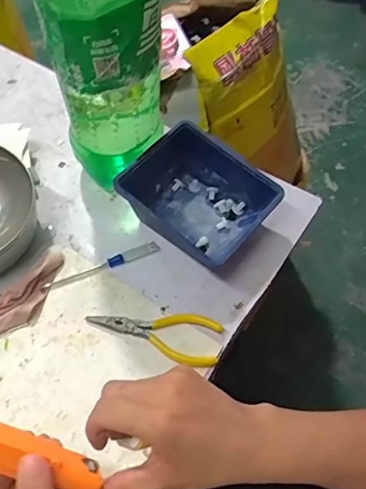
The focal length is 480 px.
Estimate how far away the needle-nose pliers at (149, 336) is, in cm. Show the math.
Edge pixels: (92, 325), (217, 356)
Physical size across the view ≈ 12.4 cm
Size in pixels = sqrt((217 - 92)^2 + (356 - 325)^2) = 129 px
Distance from the camera = focal length * physical size / size in pixels = 480 * 12.4 / 129 = 46.1 cm
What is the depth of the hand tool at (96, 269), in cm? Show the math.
Edge pixels: (42, 288), (158, 246)
Physical size across the view ≈ 12.9 cm
Size in pixels = sqrt((158 - 42)^2 + (288 - 246)^2) = 123 px
Distance from the camera = focal length * physical size / size in pixels = 480 * 12.9 / 123 = 50.3 cm
